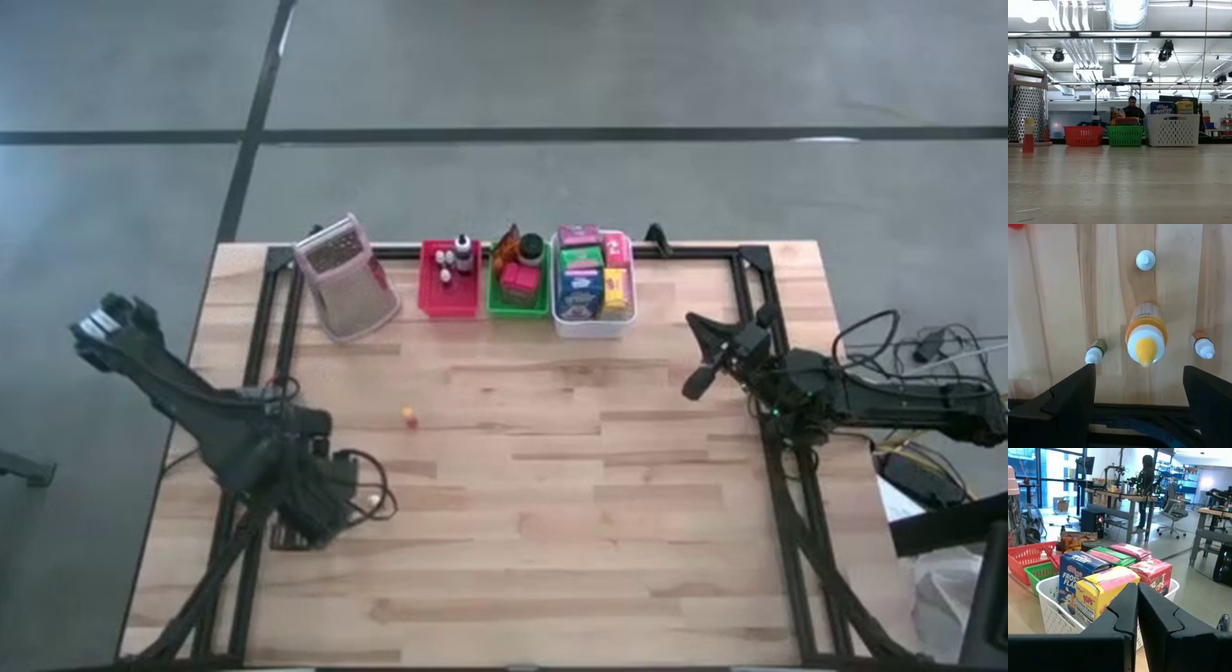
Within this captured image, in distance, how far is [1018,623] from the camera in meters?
0.334

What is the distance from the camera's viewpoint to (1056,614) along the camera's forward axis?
0.258 meters

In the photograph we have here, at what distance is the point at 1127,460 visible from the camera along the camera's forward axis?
10.606 ft

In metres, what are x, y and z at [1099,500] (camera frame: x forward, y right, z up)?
(2.943, -0.302, 0.866)

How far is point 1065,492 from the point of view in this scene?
3.736 metres

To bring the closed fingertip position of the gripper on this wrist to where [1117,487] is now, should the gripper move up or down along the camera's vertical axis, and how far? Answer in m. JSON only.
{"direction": "up", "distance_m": 0.963}

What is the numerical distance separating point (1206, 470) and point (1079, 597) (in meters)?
4.132

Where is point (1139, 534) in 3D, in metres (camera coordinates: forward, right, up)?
(3.074, 0.300, 0.394)

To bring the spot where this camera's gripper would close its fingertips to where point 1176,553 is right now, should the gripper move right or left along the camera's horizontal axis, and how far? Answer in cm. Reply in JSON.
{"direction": "right", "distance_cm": 71.8}

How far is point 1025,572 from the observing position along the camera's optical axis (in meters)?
0.421

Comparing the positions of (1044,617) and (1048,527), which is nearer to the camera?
(1044,617)

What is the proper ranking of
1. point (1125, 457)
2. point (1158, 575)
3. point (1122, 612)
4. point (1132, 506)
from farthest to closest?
1. point (1125, 457)
2. point (1132, 506)
3. point (1158, 575)
4. point (1122, 612)

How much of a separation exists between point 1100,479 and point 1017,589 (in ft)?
9.053

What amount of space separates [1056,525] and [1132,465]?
1.566m

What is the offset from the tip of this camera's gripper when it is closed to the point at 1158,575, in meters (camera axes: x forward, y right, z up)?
(0.172, 0.041, -0.003)

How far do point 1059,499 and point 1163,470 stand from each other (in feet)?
6.567

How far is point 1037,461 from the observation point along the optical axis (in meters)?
3.347

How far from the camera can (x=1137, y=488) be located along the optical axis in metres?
2.372

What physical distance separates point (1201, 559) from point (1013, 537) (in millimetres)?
2481

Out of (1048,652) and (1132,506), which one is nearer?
(1048,652)

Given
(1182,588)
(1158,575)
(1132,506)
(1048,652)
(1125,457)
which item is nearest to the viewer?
(1048,652)

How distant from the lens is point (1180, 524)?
393.7 centimetres

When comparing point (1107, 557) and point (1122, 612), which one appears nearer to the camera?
point (1122, 612)

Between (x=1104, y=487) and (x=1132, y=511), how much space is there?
0.611 metres

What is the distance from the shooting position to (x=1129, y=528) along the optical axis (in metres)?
2.533

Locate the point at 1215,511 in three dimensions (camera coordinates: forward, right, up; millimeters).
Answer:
(1627, 775, 394)

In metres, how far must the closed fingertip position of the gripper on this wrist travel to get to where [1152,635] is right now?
0.035
